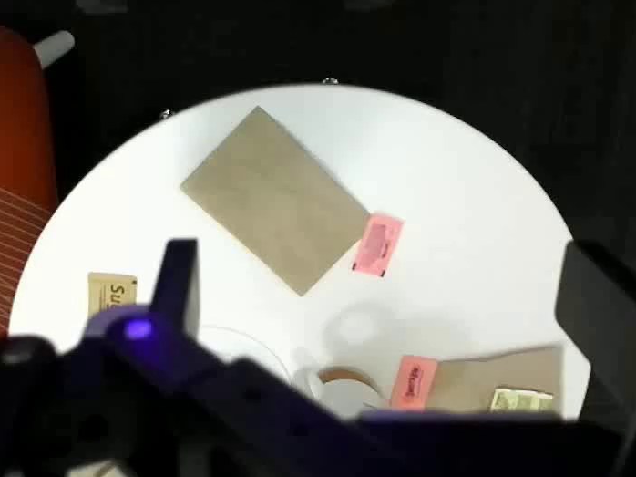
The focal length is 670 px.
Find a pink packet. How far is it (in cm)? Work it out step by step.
Position in the image: (381, 234)
Edges: (366, 273), (388, 216)
Apparent span = √((388 − 366)² + (273 − 216)²) = 61 px
Real span ≈ 6.1 cm
Distance from the camera = focal length × real span / apparent span = 670 × 6.1 / 61 = 67.0 cm
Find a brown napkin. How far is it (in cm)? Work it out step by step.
Position in the image: (260, 184)
Edges: (218, 145), (338, 258)
Apparent span = √((338 − 218)² + (258 − 145)²) = 165 px
Real span ≈ 16.2 cm
Distance from the camera = focal length × real span / apparent span = 670 × 16.2 / 165 = 65.8 cm
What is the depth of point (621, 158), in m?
1.429
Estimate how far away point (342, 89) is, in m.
0.614
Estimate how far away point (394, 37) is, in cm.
134.2
